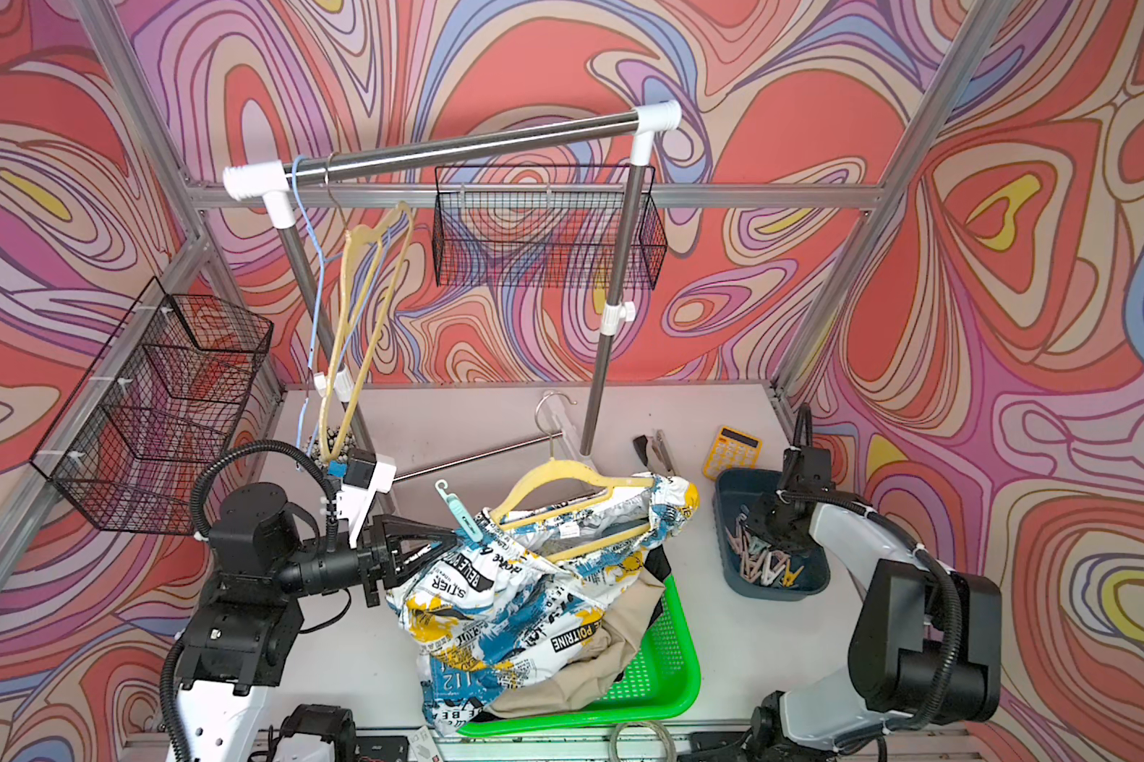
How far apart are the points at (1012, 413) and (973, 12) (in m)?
0.55
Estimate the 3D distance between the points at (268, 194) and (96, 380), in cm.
41.8
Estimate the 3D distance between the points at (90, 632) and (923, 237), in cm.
136.0
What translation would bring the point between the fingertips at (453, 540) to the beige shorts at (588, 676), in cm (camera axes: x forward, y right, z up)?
14.7, 16.9, -21.3
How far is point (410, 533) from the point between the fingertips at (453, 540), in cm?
5.2
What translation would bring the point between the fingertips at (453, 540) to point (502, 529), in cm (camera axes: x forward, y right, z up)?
2.2, 5.3, 0.8
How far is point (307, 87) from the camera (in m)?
0.81
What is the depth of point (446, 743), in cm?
77.3
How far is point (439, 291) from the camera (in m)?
1.09
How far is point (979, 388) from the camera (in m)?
0.74
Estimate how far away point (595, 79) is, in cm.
81.0
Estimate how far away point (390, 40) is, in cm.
76.7
